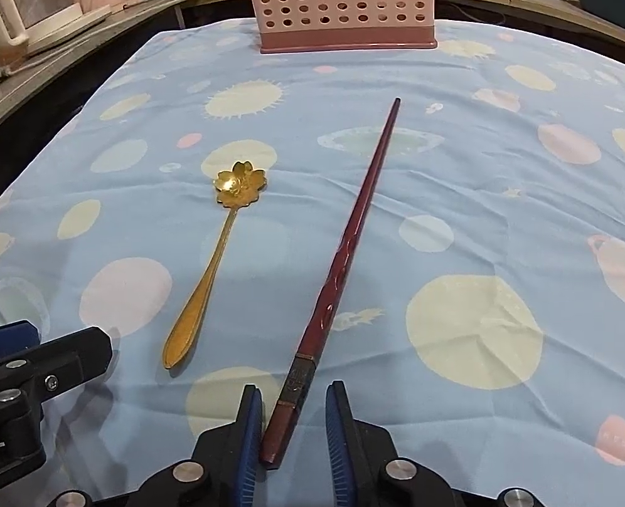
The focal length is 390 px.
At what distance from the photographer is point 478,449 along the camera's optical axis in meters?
0.10

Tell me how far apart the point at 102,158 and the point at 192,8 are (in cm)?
61.0

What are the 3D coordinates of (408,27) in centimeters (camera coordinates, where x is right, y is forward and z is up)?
(9.7, 33.9, 23.1)

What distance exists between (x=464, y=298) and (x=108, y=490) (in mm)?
152

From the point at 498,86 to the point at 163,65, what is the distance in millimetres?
370

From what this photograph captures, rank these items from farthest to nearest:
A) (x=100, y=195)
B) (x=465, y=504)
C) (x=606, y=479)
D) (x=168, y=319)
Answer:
(x=100, y=195)
(x=168, y=319)
(x=606, y=479)
(x=465, y=504)

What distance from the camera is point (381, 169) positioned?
0.669 feet

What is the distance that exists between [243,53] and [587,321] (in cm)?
40.2

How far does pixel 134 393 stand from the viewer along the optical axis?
0.429 ft

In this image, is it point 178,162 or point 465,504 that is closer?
point 465,504

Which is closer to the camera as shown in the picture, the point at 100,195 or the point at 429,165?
the point at 429,165

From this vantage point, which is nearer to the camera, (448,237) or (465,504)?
(465,504)

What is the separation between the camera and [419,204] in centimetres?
18.2

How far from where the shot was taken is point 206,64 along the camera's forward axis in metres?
0.38

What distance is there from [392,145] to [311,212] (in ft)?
0.24

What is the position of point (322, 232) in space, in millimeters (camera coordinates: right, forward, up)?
(4, 177, 10)

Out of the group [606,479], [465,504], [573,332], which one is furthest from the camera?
[573,332]

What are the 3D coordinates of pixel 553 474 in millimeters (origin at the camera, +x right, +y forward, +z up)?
(80, 93, -68)

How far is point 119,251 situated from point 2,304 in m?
0.09

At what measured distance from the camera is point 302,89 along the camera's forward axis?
290mm

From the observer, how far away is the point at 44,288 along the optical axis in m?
0.18

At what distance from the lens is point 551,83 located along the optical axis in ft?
0.93

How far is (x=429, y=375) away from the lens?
12.4 cm
